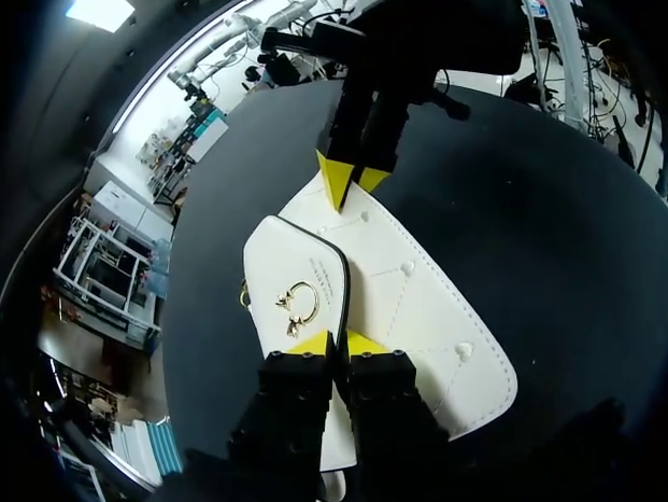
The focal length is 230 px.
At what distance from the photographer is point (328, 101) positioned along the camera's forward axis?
0.423 meters

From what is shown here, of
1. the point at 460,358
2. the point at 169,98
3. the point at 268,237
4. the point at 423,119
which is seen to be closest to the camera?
the point at 460,358

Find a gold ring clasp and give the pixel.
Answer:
(297, 307)

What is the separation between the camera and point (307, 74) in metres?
3.890

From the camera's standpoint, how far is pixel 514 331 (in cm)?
10.0

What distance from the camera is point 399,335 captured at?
9.9 cm

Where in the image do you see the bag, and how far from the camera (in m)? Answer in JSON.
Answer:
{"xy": [412, 296], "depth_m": 0.100}

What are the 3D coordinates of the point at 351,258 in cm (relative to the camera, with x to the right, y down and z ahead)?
(1.0, 0.4, 13.1)

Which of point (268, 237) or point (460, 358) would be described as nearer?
point (460, 358)

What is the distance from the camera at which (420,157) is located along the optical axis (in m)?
0.206

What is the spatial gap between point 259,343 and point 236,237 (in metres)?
0.189

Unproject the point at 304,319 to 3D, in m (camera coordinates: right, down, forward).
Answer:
(-0.017, 0.041, 0.132)

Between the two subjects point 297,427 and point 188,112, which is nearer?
point 297,427

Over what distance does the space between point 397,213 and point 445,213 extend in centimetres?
4.3

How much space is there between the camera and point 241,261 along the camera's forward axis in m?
0.293

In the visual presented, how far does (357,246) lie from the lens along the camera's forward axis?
13.0 cm

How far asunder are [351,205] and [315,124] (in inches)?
12.96

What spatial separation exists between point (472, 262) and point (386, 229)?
0.235 feet

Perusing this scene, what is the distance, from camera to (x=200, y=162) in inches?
42.80
